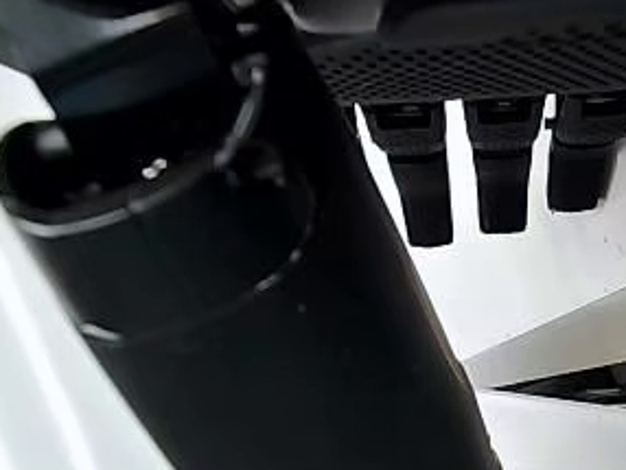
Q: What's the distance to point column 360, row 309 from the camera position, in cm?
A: 6.1 cm
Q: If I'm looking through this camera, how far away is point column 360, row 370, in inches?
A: 2.4 in
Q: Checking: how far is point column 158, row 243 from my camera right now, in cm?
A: 5.5 cm
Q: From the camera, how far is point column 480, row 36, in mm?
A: 66 mm
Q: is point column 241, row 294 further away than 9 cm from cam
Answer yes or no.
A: no
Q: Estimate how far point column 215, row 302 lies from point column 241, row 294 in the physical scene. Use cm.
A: 0.2 cm
